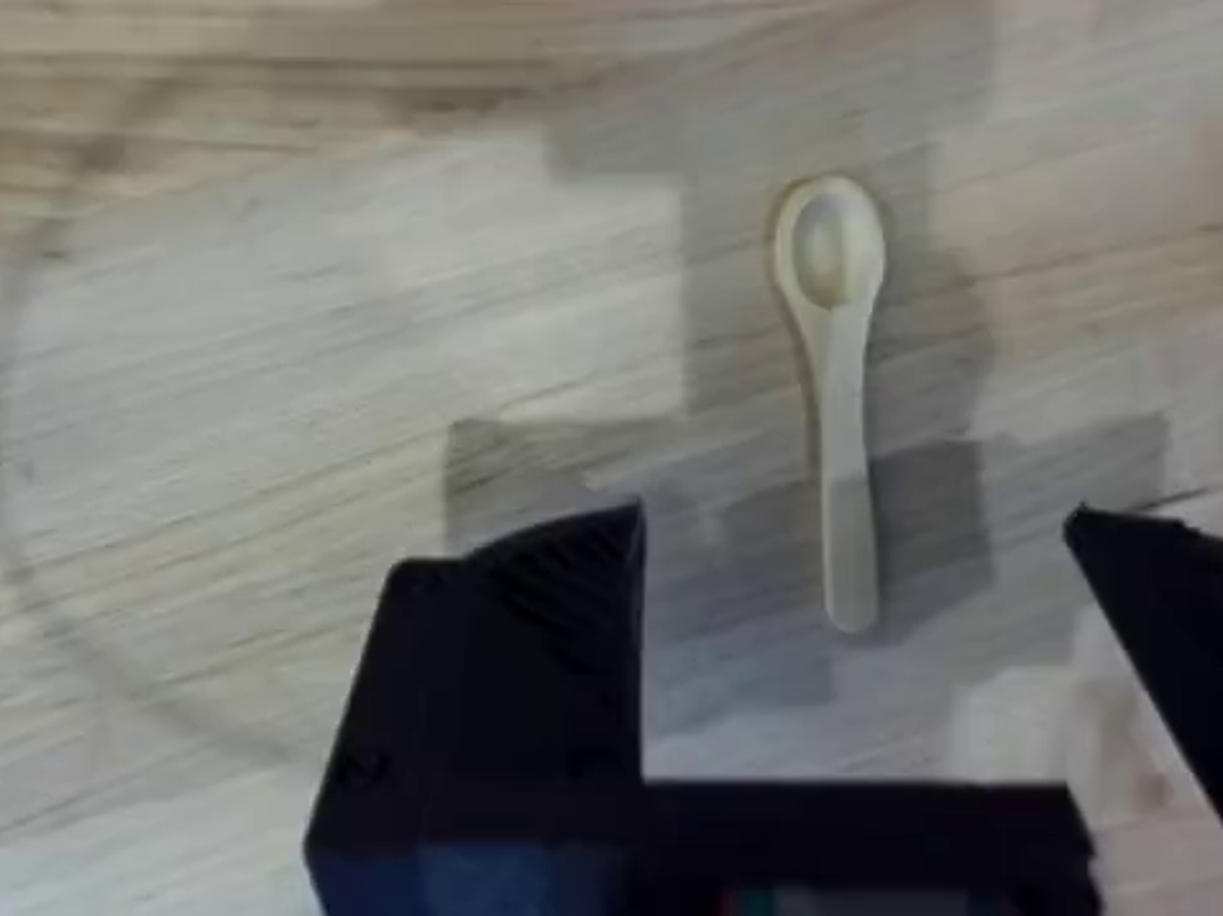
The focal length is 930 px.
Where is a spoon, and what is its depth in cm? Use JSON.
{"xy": [825, 234], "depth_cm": 21.8}
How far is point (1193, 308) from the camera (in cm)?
23.2
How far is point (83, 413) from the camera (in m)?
0.215
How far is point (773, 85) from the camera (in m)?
0.213
